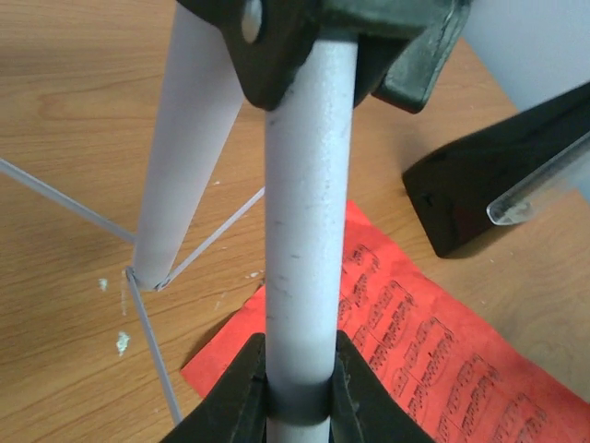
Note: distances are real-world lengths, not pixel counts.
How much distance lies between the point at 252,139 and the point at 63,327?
8.16 inches

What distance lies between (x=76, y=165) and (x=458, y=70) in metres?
0.583

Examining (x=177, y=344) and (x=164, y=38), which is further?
(x=164, y=38)

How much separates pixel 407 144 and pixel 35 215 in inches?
14.71

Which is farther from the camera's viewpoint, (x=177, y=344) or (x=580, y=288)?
(x=580, y=288)

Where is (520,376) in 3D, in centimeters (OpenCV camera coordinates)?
(21.4, 14.4, 33.4)

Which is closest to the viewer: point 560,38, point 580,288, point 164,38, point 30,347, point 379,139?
point 30,347

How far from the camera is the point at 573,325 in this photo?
40.9cm

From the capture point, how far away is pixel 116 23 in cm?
32.5

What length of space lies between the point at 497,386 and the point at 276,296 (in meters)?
0.342

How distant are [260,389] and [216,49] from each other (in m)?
0.071

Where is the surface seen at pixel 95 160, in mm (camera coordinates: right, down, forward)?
(-142, -45, 258)

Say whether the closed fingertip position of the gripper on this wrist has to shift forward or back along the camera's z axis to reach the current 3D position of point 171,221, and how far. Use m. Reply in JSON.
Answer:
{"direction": "forward", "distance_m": 0.040}

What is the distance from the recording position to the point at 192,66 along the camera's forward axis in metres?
0.084

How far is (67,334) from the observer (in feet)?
0.671

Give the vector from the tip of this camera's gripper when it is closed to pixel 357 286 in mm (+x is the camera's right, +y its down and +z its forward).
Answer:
(54, 19, 209)

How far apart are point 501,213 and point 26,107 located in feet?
1.275

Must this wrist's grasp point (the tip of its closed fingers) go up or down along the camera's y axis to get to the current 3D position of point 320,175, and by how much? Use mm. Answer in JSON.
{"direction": "up", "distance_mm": 42}

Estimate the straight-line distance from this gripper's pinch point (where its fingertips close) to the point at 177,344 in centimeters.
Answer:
15.7

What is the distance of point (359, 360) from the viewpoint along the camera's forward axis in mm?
73

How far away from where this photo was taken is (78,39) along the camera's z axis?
29.9cm

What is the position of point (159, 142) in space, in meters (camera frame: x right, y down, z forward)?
(-0.039, -0.024, 0.107)

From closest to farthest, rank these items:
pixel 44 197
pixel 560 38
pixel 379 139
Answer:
1. pixel 44 197
2. pixel 379 139
3. pixel 560 38

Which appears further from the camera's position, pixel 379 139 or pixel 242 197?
pixel 379 139

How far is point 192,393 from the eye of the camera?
0.715 feet

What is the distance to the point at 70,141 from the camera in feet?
0.842

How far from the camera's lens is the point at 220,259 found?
0.868 feet
